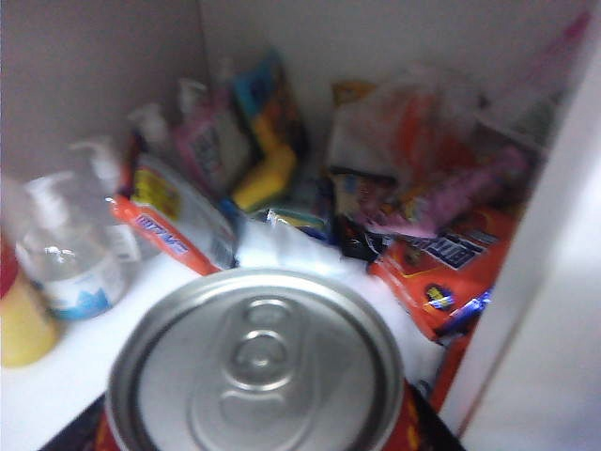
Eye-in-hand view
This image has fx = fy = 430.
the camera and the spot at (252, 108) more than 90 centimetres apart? no
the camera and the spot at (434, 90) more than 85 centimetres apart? no
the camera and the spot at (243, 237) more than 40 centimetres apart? yes
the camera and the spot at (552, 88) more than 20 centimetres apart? yes
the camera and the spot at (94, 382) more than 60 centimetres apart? no
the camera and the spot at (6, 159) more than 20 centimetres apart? yes
